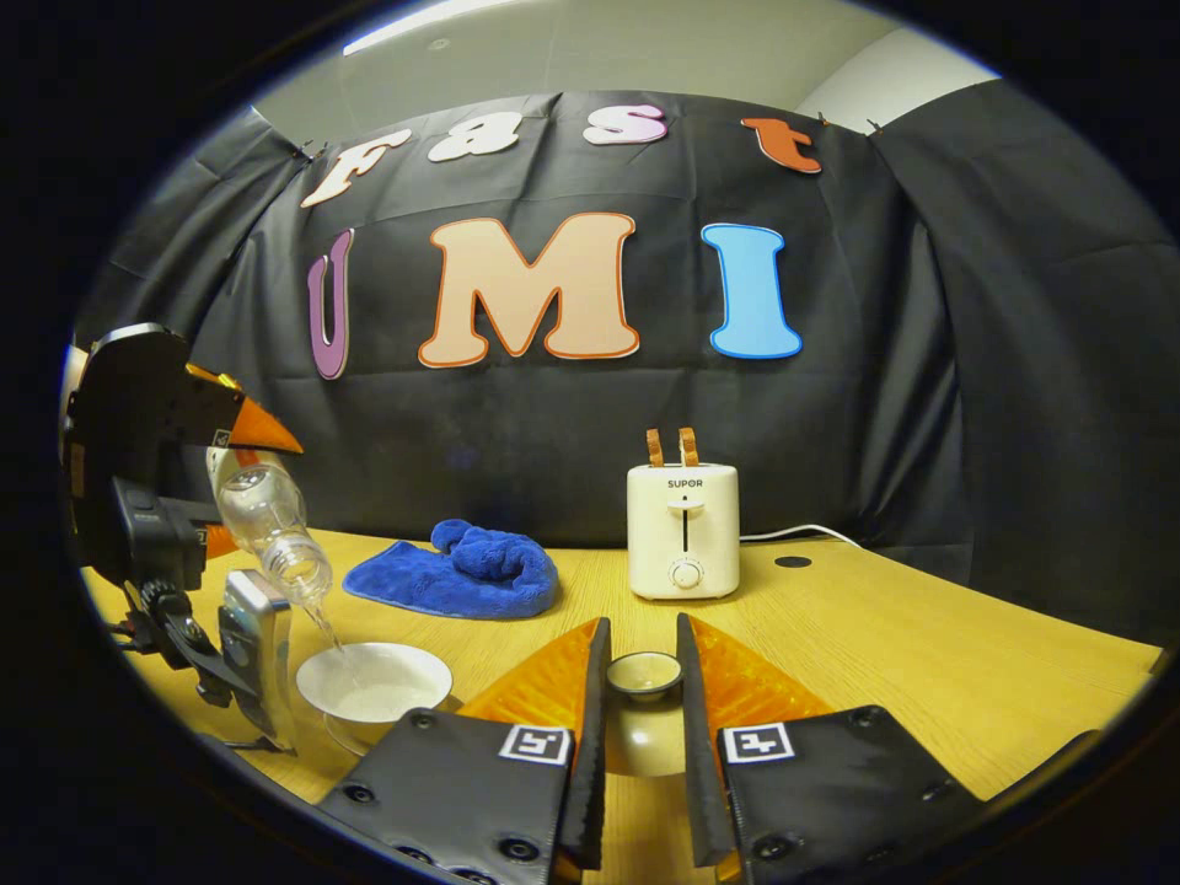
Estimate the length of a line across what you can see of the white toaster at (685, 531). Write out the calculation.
True span ≈ 13.6 cm
Opposite edges: (627, 531), (739, 531)
Span in the image = 739 - 627 = 112 px
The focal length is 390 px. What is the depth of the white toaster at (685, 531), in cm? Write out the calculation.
Depth = focal length × true span / span in the image = 390 × 13.6 / 112 = 47.4 cm
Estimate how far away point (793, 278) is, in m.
0.675
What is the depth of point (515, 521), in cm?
71.6
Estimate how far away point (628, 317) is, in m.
0.682
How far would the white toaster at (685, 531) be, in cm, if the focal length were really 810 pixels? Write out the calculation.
Depth = focal length × true span / span in the image = 810 × 13.6 / 112 = 98.4 cm
